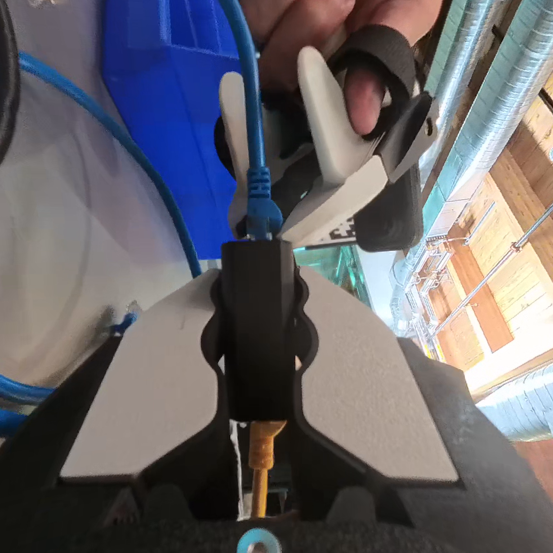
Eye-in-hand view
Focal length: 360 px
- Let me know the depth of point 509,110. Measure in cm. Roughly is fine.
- 313 cm.
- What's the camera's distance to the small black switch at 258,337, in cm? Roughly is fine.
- 10 cm.
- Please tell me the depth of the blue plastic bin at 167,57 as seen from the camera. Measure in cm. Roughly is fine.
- 24 cm.
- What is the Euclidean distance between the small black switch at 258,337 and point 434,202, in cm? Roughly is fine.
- 471 cm.
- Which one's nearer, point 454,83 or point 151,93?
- Point 151,93.
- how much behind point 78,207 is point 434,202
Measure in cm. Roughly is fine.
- 417 cm.
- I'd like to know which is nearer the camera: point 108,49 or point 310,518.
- Point 310,518.
